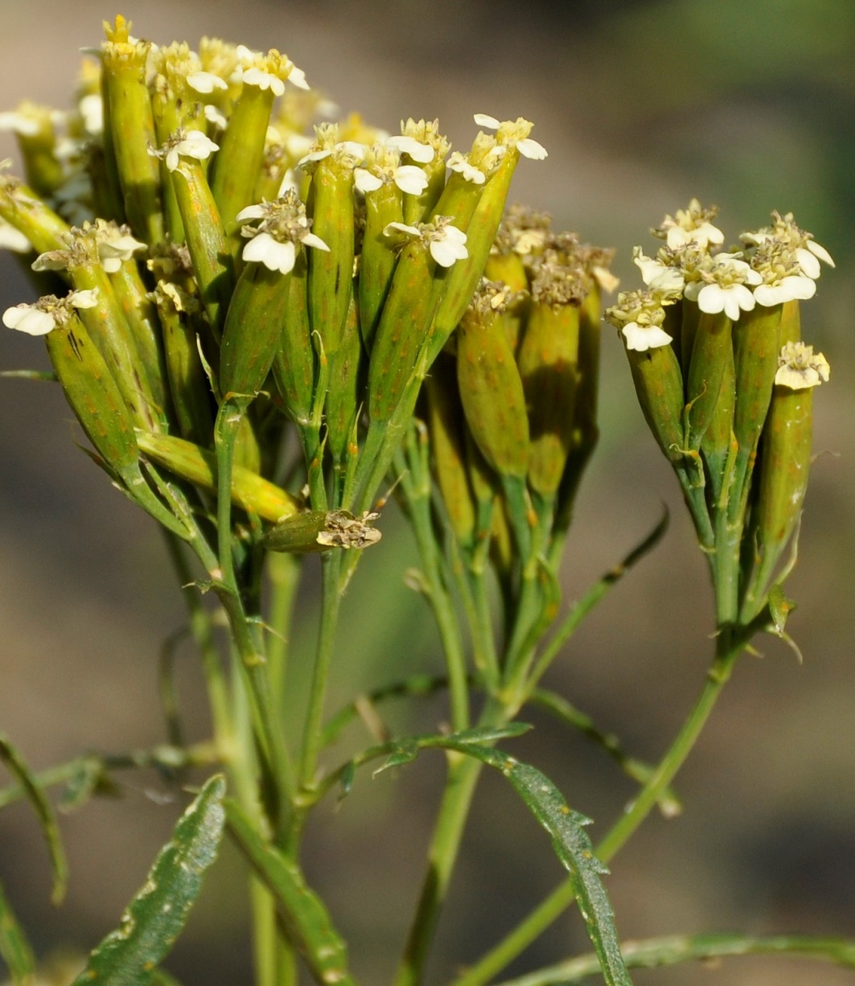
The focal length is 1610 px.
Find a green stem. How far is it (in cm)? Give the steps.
Pixel: (322, 667)
Edges: (306, 786), (335, 550)
Size in the image = sqrt((335 - 306)^2 + (786 - 550)^2) = 238 px
Actual size: about 1.1 cm
Depth = focal length * actual size / size in the image = 1610 * 1.1 / 238 = 7.4 cm
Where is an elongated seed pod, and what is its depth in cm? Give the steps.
Pixel: (132, 130)
Edges: (118, 16), (148, 243)
Size in the image = sqrt((148 - 118)^2 + (243 - 16)^2) = 229 px
Actual size: about 1.2 cm
Depth = focal length * actual size / size in the image = 1610 * 1.2 / 229 = 8.4 cm
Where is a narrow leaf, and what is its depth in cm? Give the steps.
Pixel: (606, 744)
Edges: (536, 688), (680, 808)
Size in the image = sqrt((680 - 536)^2 + (808 - 688)^2) = 187 px
Actual size: about 1.1 cm
Depth = focal length * actual size / size in the image = 1610 * 1.1 / 187 = 9.5 cm
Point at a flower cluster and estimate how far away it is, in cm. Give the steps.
Pixel: (729, 385)
Edges: (712, 211), (750, 616)
Size in the image = sqrt((750 - 712)^2 + (616 - 211)^2) = 407 px
Actual size: about 2.0 cm
Depth = focal length * actual size / size in the image = 1610 * 2.0 / 407 = 7.9 cm
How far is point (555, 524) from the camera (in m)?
0.086
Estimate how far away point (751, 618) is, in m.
0.080
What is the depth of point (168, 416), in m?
0.078
